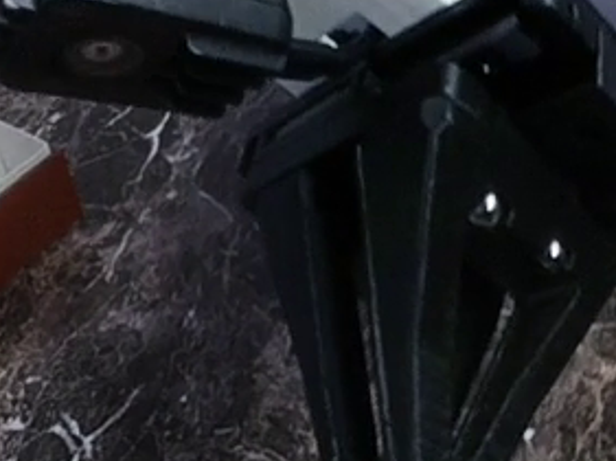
depth reading for pixel (557, 84):
142 millimeters.
pixel (246, 227) distance from viewpoint:
491 millimeters.
farther of pixel (29, 148) and pixel (301, 154):
Pixel (29, 148).
relative depth pixel (566, 440) wrt pixel (564, 218):
198 millimeters.
pixel (494, 378) z distance from camera:
148 millimeters.
